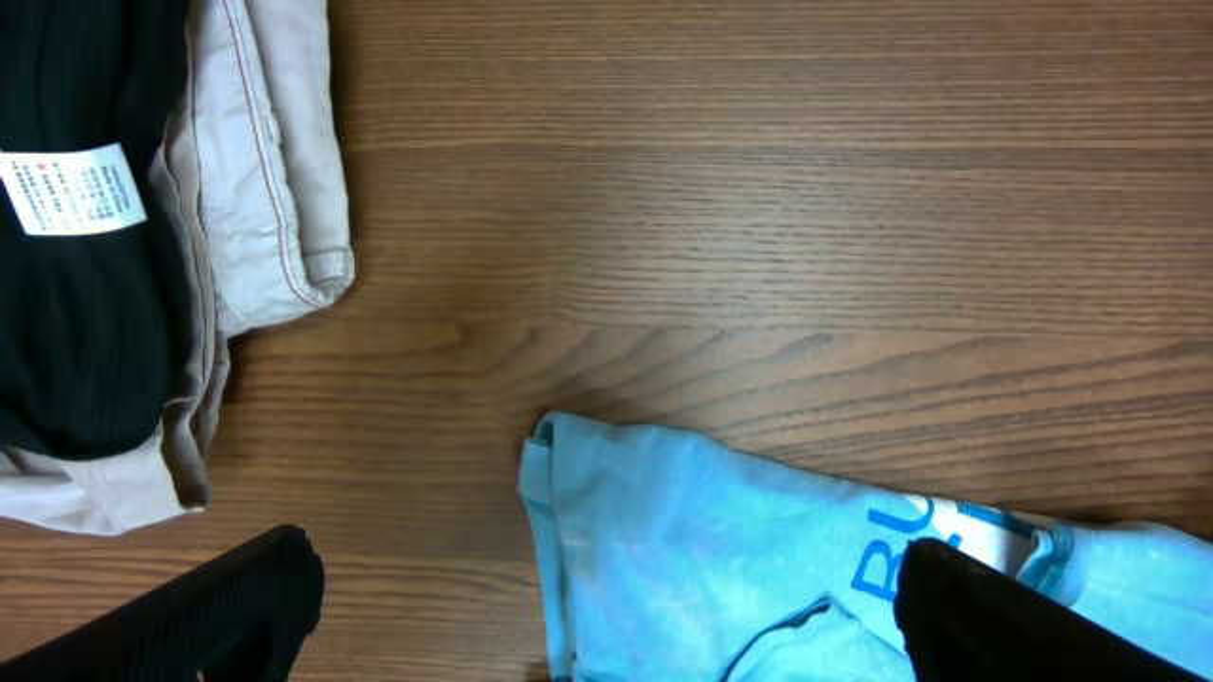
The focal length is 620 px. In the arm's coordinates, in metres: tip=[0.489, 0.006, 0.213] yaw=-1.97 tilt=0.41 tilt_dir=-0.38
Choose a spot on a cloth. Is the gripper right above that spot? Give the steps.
Cloth: at (702, 540)
Going straight down, the gripper lands at: (610, 392)
Gap right in the image ~ 0.044 m
Gap up in the image ~ -0.067 m
Image right, in the arm's axes = (cos(yaw), sin(yaw)) = (cos(-1.97), sin(-1.97)) = (-0.389, -0.921)
Image up, in the arm's axes = (-sin(yaw), cos(yaw)) = (0.921, -0.389)
Move = gap right * image right + gap up * image up = 0.044 * (-0.389, -0.921) + (-0.067) * (0.921, -0.389) = (-0.079, -0.014) m
Target = tip + move = (0.489, 0.006) + (-0.079, -0.014) = (0.410, -0.008) m
Length of the move = sqrt((-0.079)**2 + (-0.014)**2) = 0.080 m
Lined up (within 0.02 m)? 0.080 >= 0.02, so no
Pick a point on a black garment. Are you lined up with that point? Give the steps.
Black garment: at (95, 300)
Going straight down, the gripper lands at: (610, 392)
Gap right in the image ~ -0.175 m
Gap up in the image ~ 0.042 m
Image right, in the arm's axes = (cos(yaw), sin(yaw)) = (cos(-1.97), sin(-1.97)) = (-0.389, -0.921)
Image up, in the arm's axes = (-sin(yaw), cos(yaw)) = (0.921, -0.389)
Move = gap right * image right + gap up * image up = -0.175 * (-0.389, -0.921) + 0.042 * (0.921, -0.389) = (0.107, 0.145) m
Target = tip + move = (0.489, 0.006) + (0.107, 0.145) = (0.596, 0.151) m
Length of the move = sqrt(0.107**2 + 0.145**2) = 0.180 m
Lined up (within 0.02 m)? 0.180 >= 0.02, so no
